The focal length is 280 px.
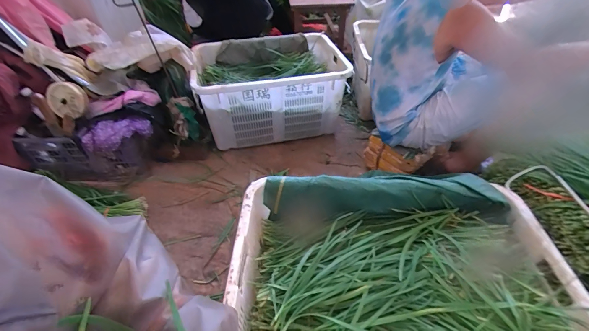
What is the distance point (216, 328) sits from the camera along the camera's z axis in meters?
0.286

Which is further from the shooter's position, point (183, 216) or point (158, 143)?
point (158, 143)

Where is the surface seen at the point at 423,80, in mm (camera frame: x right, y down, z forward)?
(405, -267, 891)

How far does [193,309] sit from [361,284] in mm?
408

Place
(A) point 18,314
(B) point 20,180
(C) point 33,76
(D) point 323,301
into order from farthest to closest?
1. (C) point 33,76
2. (D) point 323,301
3. (B) point 20,180
4. (A) point 18,314

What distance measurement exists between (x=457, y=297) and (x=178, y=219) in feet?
2.885

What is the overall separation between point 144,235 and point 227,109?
34.76 inches

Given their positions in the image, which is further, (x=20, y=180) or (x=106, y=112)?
(x=106, y=112)

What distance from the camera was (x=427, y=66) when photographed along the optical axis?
85.9 centimetres

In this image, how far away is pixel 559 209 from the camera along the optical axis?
0.621m

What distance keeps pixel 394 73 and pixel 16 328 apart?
962 mm

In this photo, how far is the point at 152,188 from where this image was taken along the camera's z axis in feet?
3.713

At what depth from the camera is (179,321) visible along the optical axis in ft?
0.931

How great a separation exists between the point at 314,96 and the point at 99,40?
0.860m

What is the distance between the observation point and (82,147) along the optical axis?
41.36 inches

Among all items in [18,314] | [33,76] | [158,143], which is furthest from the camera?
[158,143]

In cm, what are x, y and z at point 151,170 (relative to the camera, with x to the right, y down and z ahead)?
(-61.0, 2.1, 120.9)

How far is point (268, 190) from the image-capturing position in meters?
0.725

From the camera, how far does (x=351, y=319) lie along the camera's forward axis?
0.570 meters

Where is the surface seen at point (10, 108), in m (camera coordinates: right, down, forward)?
(-0.937, -0.189, 0.937)

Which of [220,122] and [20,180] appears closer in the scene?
[20,180]

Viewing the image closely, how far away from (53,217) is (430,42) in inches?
35.87

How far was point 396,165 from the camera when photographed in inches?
43.34
